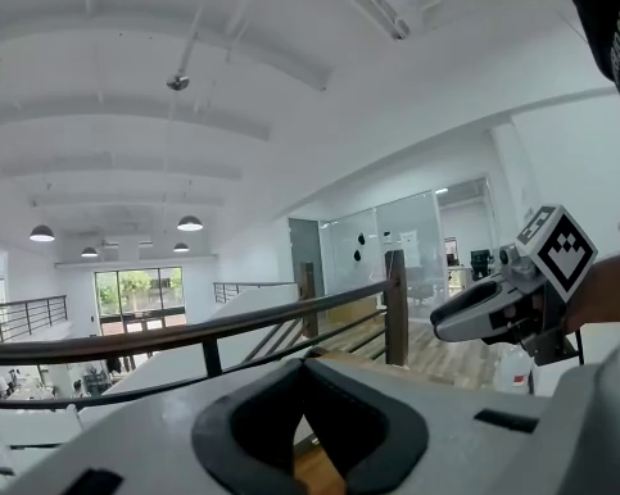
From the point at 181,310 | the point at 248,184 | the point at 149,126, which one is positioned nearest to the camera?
the point at 149,126

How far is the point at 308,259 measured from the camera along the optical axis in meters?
4.528

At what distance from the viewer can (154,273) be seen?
16.904 feet

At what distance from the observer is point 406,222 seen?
145.93 inches

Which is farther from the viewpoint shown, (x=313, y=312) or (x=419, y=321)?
(x=419, y=321)

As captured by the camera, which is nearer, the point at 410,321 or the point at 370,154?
the point at 370,154

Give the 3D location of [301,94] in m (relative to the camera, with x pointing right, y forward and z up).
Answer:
(-0.113, 2.671, 2.439)

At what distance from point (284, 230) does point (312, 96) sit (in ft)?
8.336

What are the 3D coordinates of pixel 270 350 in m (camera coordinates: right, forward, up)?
(-0.526, 2.338, -1.382)

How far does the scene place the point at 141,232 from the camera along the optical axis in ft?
15.726

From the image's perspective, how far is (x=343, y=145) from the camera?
2.254 meters

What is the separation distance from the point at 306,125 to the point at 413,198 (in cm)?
241.2

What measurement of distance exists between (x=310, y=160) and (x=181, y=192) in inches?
152.25

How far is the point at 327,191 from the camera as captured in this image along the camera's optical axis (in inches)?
105.86

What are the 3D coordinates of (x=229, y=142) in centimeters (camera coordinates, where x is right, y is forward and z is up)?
(-157.9, 347.6, 212.1)

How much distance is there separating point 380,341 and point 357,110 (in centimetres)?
324.4

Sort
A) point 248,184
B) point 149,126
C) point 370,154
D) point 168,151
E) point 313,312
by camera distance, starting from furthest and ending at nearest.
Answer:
point 248,184, point 168,151, point 149,126, point 370,154, point 313,312

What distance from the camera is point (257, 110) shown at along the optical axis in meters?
2.930

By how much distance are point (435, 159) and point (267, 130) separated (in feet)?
9.818

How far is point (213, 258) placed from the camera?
20.236 feet

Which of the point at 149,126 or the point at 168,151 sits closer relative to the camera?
the point at 149,126

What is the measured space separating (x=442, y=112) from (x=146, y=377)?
383.6 cm

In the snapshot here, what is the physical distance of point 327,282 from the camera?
15.943ft
